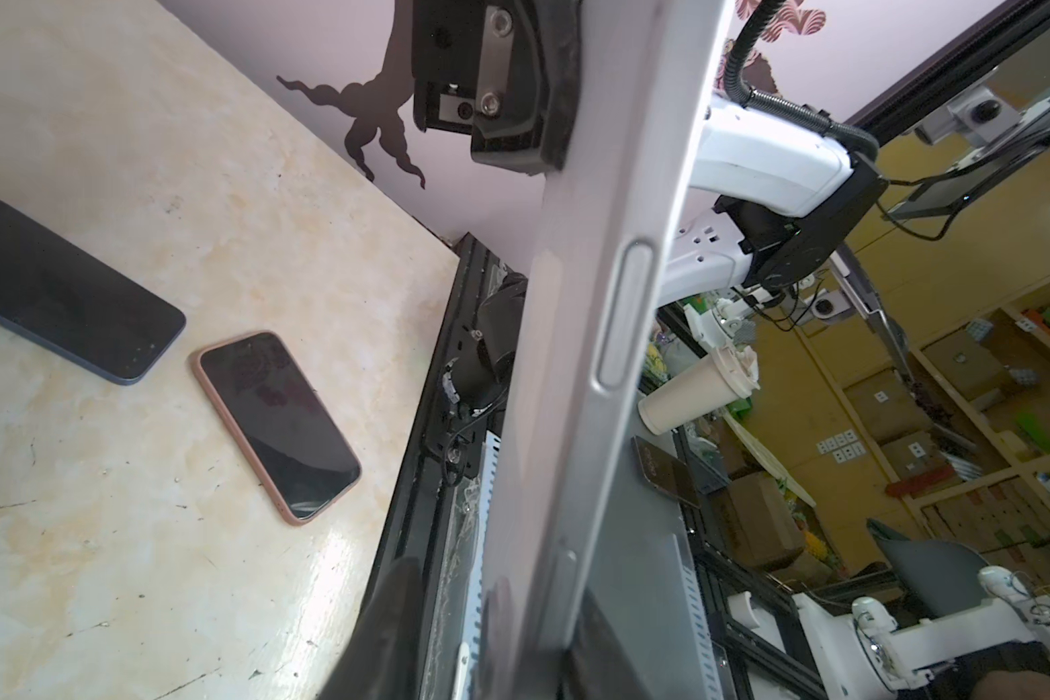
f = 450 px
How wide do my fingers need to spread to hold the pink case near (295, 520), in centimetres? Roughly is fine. 7 centimetres
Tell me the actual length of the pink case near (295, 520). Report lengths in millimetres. 152 millimetres
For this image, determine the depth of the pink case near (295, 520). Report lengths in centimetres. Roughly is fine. 34 centimetres
